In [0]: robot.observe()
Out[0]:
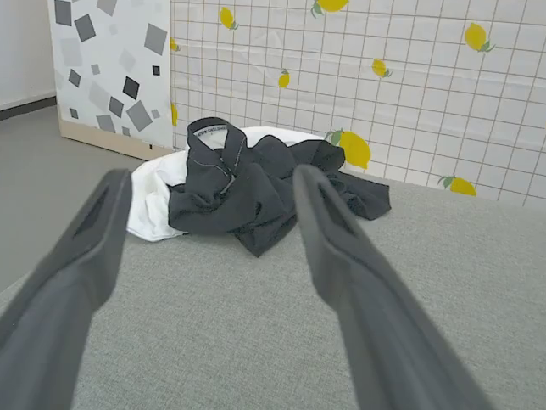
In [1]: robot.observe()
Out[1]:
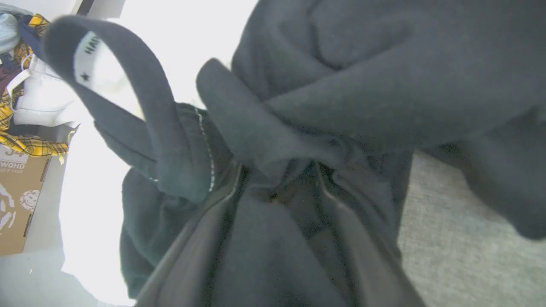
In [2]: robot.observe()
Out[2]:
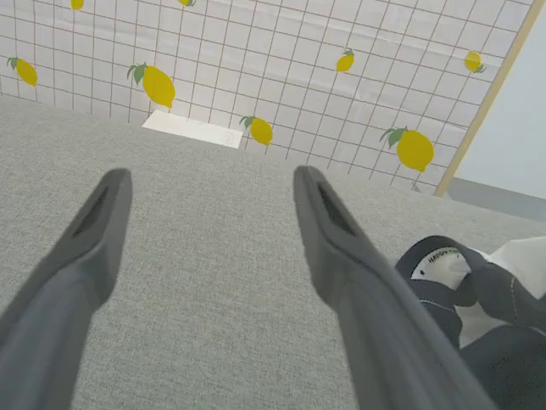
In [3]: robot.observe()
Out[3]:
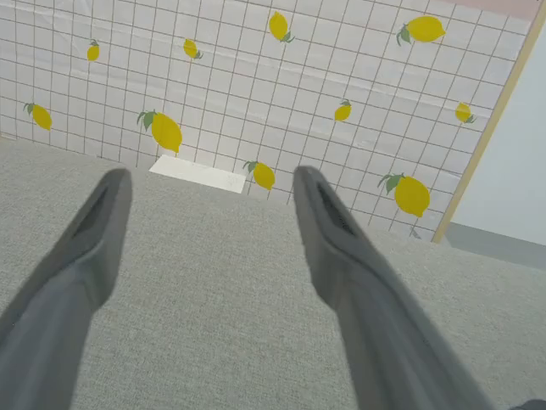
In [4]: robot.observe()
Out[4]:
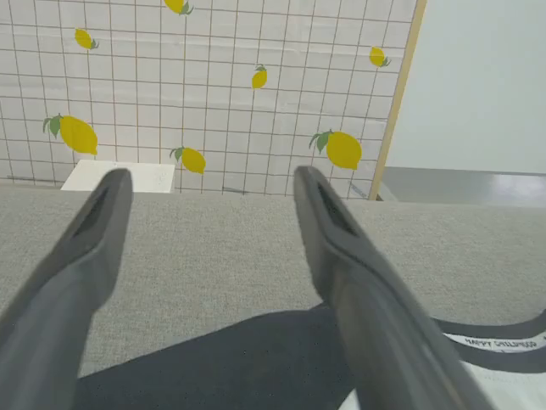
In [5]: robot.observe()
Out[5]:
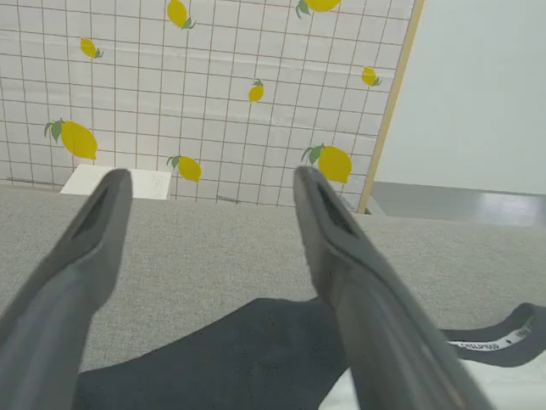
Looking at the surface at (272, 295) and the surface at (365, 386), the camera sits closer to the surface at (365, 386).
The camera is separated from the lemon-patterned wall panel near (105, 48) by 0.78 m.
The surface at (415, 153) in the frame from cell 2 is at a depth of 0.97 m.
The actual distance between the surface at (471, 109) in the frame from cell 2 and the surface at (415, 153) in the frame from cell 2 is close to 0.14 m.
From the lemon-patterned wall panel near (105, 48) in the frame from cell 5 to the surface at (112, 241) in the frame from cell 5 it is 0.83 m.
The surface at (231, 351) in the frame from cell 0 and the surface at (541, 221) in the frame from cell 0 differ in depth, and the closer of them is the surface at (231, 351) in the frame from cell 0.
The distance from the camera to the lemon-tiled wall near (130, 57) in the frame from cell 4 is 0.78 m.
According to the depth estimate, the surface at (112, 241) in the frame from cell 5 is 0.08 m from the camera.
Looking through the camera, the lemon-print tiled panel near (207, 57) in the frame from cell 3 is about 0.89 m away.
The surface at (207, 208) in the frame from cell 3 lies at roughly 0.45 m from the camera.
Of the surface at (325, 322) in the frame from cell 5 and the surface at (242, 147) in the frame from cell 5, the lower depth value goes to the surface at (325, 322) in the frame from cell 5.
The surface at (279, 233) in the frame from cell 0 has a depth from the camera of 0.42 m.
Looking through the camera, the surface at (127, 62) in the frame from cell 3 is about 0.90 m away.
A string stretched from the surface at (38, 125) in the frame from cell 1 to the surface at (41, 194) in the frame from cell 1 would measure 0.33 m.
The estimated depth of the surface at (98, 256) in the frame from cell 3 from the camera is 0.08 m.
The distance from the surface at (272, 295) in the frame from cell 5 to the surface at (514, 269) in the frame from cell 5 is 0.25 m.
